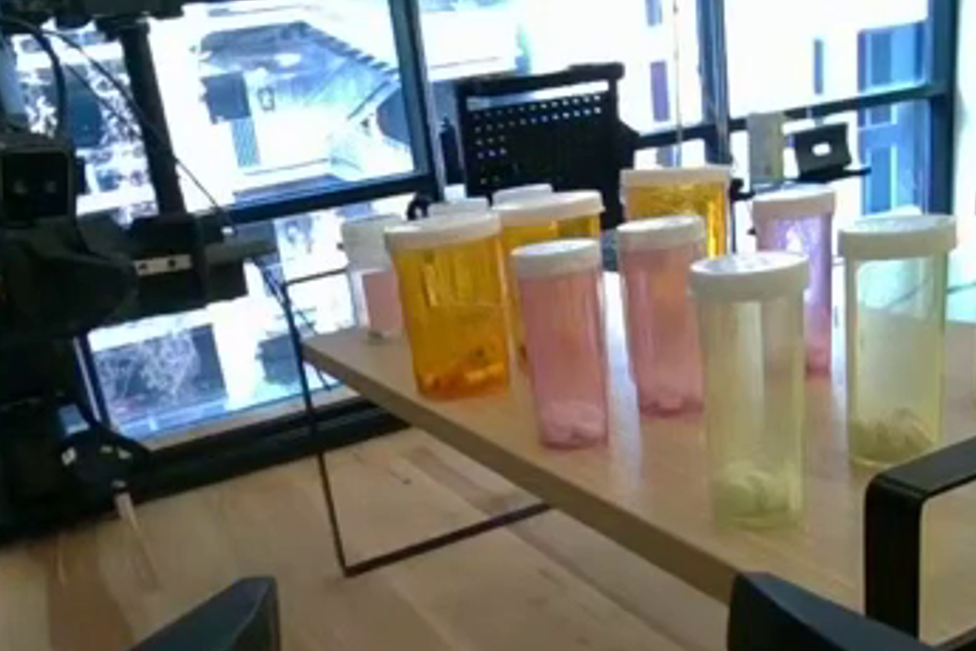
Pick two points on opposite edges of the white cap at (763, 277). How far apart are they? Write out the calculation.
True span ≈ 2.5 cm
Opposite edges: (691, 277), (807, 277)
Apparent span = 807 - 691 = 116 px
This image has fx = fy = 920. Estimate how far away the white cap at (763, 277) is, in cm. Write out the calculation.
Distance from the camera = focal length * true span / apparent span = 920 * 2.5 / 116 = 19.8 cm
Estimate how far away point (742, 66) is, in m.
4.04
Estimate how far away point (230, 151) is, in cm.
357.2
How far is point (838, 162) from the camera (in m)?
2.93
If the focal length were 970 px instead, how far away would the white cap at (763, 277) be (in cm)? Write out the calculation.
Distance from the camera = focal length * true span / apparent span = 970 * 2.5 / 116 = 20.9 cm
